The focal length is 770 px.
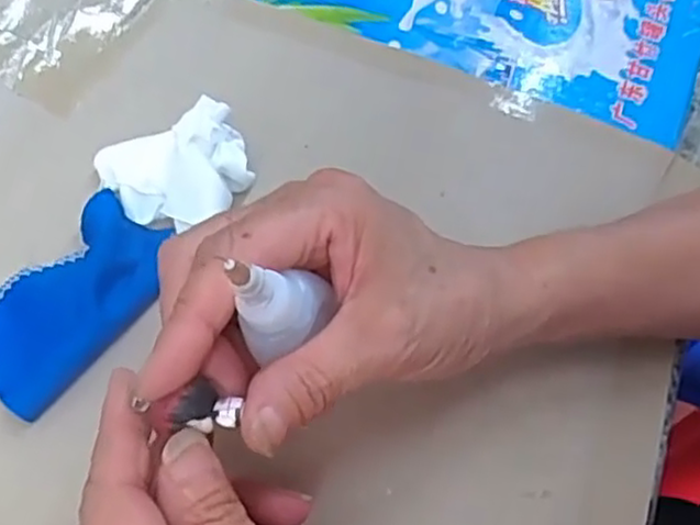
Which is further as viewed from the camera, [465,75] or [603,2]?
[603,2]

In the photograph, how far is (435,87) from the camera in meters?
0.42

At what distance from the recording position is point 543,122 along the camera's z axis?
0.42 meters

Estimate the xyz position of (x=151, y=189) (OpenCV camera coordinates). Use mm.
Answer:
(-90, -33, 346)

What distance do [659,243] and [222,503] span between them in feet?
0.66

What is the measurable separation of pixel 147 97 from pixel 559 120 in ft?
0.71

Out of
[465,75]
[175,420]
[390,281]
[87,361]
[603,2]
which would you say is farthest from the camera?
[603,2]

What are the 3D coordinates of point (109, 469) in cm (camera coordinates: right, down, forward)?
(-6.5, 5.6, 20.5)

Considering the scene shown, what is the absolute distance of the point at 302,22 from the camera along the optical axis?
43.5 cm

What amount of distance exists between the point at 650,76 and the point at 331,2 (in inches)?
7.32

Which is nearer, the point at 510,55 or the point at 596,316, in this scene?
the point at 596,316

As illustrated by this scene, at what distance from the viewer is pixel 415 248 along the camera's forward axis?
9.77 inches

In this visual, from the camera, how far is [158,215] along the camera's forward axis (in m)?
0.34

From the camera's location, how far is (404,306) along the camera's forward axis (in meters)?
0.24

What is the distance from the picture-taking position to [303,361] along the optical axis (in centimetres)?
22.7

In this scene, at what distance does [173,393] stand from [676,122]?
334 mm

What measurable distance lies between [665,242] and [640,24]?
212 millimetres

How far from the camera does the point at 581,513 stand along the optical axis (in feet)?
1.02

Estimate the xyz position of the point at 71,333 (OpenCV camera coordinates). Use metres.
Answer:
(-0.112, 0.029, 0.305)

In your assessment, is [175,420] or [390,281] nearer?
[175,420]

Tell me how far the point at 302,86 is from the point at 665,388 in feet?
0.76

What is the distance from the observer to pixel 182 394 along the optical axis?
8.61 inches

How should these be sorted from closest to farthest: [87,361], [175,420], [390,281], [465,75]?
[175,420], [390,281], [87,361], [465,75]
